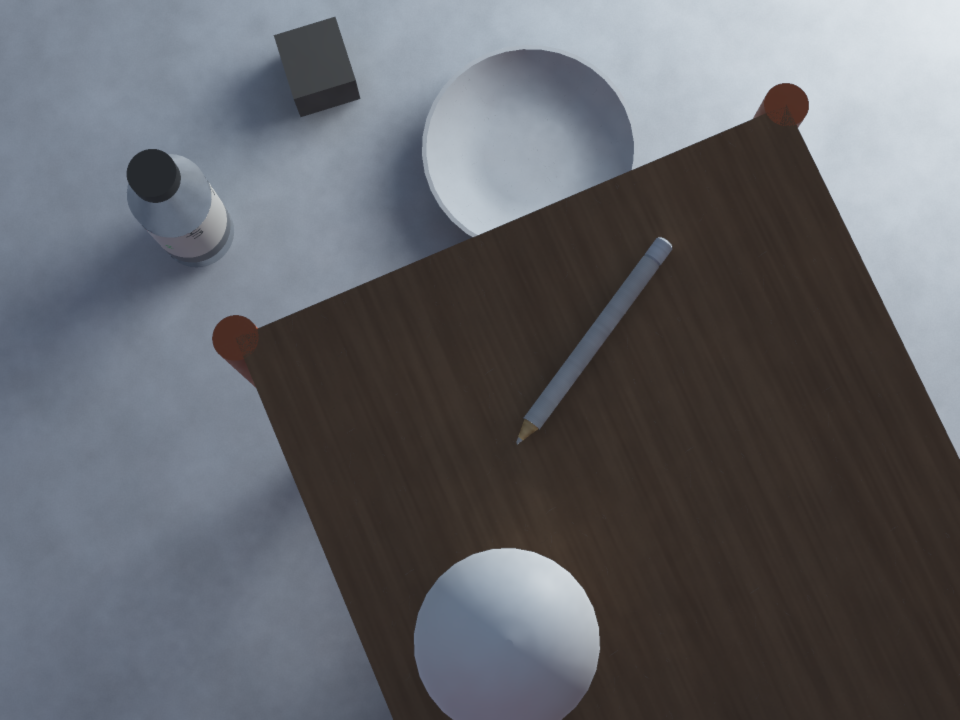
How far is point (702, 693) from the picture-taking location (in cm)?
55.0

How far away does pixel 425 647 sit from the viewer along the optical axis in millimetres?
504

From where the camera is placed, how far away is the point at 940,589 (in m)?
0.556

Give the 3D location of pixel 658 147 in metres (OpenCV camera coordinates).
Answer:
(0.125, -0.149, 1.017)

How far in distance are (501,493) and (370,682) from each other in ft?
1.429

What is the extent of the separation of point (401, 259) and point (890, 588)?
0.521 meters

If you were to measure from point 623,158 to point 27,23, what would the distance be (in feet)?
1.428

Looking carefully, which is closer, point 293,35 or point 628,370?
point 628,370

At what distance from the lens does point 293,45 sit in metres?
0.990

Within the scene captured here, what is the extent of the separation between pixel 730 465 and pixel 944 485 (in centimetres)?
8.3

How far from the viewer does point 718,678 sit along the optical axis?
55.1 centimetres

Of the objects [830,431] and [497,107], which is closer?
[830,431]

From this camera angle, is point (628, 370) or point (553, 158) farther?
point (553, 158)

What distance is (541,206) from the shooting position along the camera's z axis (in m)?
1.007

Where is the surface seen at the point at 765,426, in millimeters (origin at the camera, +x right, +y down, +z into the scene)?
(112, 26, 567)

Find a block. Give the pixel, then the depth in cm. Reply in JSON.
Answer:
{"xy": [317, 66], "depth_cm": 98.8}

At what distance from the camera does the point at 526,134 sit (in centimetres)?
101.5

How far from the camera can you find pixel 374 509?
1.844 feet

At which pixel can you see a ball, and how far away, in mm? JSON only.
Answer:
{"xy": [506, 638], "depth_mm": 488}
